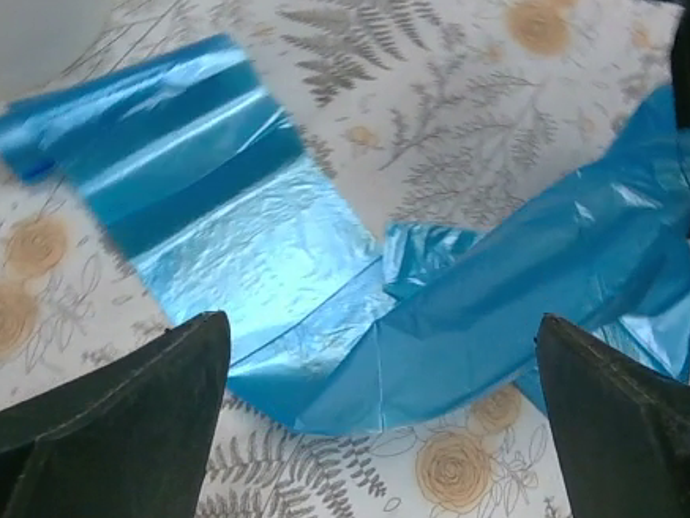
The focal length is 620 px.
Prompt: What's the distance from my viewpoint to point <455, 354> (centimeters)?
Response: 25.9

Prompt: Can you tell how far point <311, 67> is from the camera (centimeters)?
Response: 37.4

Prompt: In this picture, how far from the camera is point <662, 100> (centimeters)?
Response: 22.1

